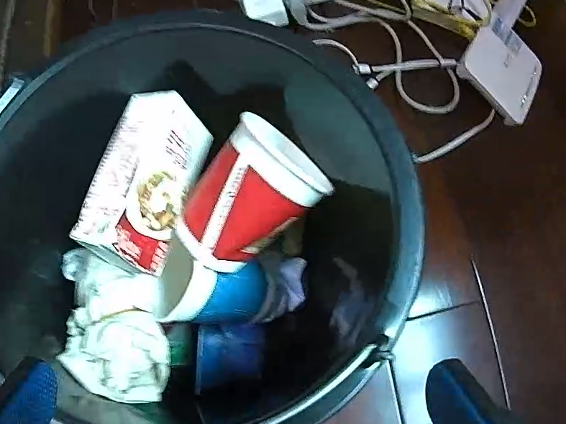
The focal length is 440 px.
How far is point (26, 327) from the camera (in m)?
0.234
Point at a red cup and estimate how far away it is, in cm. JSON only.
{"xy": [261, 181], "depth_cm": 24.0}
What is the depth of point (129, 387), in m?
0.234
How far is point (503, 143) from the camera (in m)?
0.476
